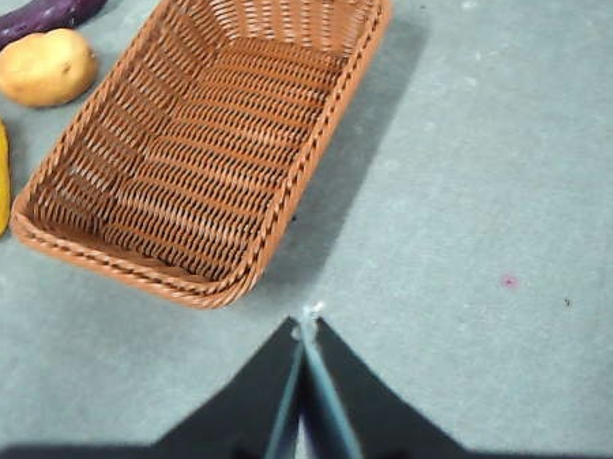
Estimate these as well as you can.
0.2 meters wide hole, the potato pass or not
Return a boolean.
True
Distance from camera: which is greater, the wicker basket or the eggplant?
eggplant
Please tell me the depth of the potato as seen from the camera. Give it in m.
0.530
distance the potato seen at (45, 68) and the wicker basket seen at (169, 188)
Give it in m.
0.165
